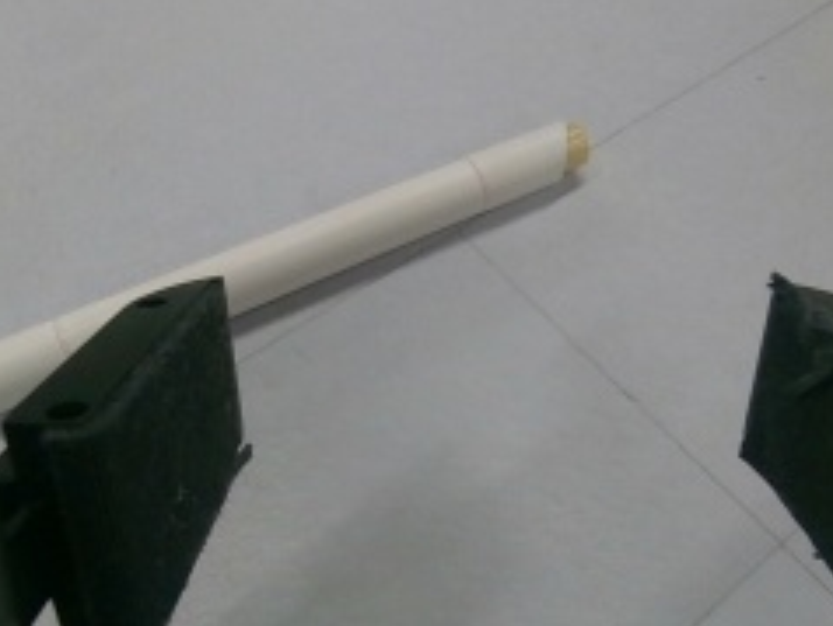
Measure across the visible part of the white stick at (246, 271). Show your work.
Actual span: about 1.3 cm
Opposite edges: (237, 247), (261, 306)
Span in the image = sqrt((261 - 237)^2 + (306 - 247)^2) = 64 px
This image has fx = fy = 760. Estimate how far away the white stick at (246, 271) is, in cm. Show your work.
Depth = focal length * actual span / span in the image = 760 * 1.3 / 64 = 15.4 cm
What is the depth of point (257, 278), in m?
0.15
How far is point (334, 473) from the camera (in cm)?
14.2
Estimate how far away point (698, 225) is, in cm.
17.2
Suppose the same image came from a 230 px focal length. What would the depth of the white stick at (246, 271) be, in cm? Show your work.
Depth = focal length * actual span / span in the image = 230 * 1.3 / 64 = 4.7 cm
